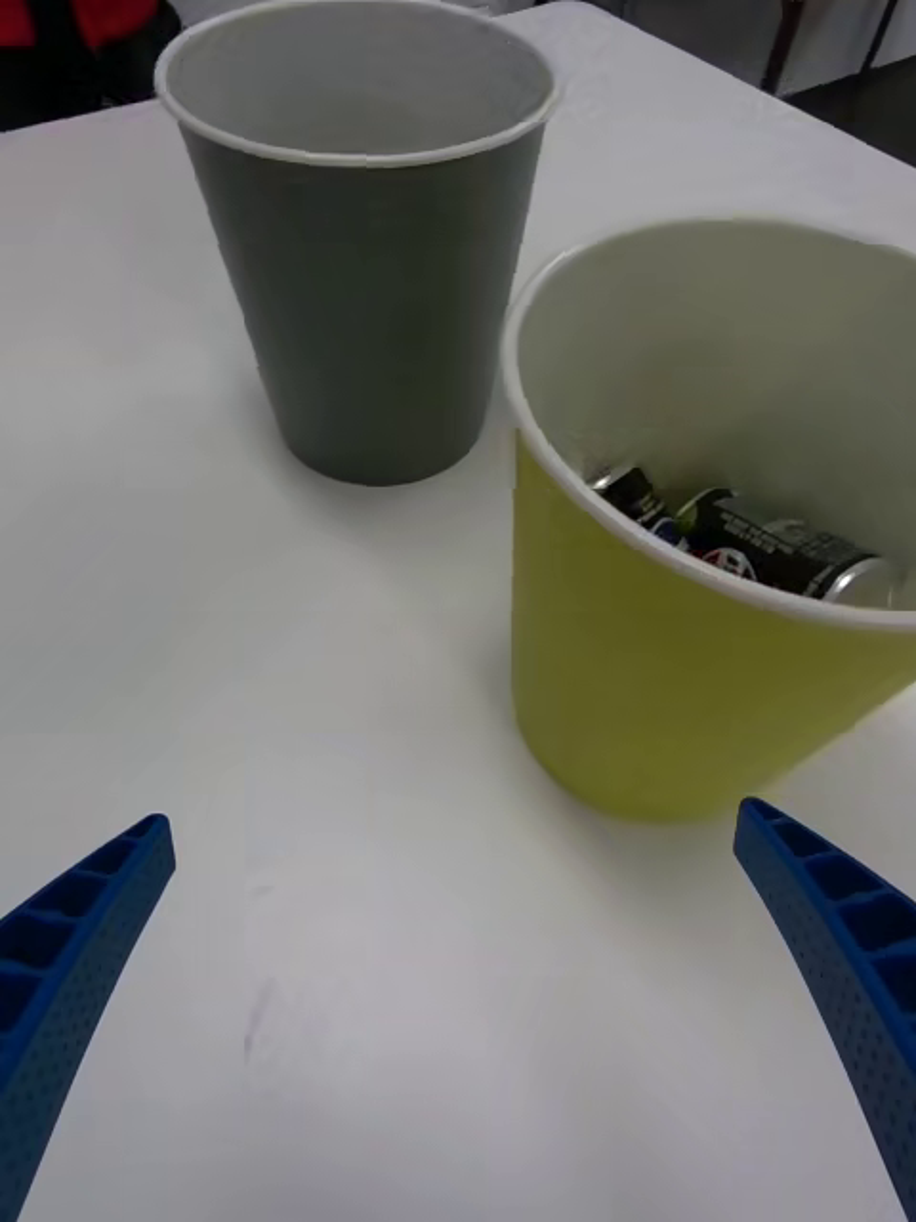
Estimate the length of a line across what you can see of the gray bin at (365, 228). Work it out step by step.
Actual size: about 17.7 cm
Edges: (232, 280), (535, 169)
Apparent size = sqrt((535 - 232)^2 + (280 - 169)^2) = 323 px
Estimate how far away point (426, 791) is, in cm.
39.4
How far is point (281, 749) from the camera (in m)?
0.40
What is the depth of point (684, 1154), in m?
0.31
